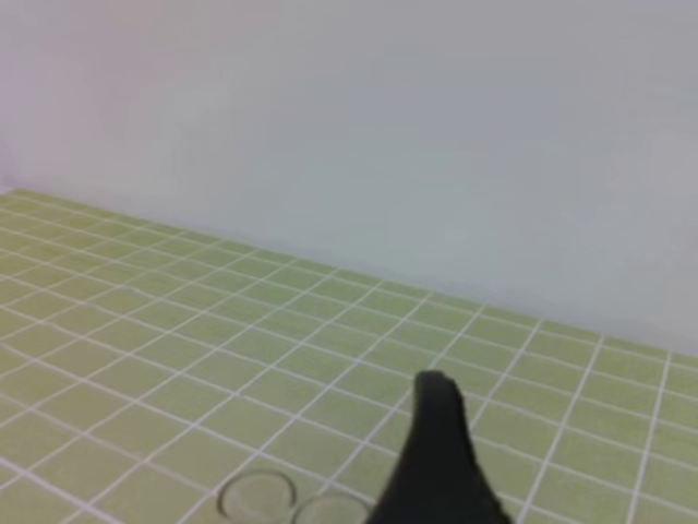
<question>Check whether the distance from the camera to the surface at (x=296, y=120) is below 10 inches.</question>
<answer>No</answer>
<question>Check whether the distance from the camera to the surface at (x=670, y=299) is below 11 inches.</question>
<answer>No</answer>
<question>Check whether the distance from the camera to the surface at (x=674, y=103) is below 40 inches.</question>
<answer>Yes</answer>
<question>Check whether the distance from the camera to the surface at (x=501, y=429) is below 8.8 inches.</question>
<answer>No</answer>
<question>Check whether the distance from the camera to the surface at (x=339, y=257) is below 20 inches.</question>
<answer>No</answer>
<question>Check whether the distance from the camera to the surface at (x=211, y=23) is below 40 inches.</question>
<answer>Yes</answer>
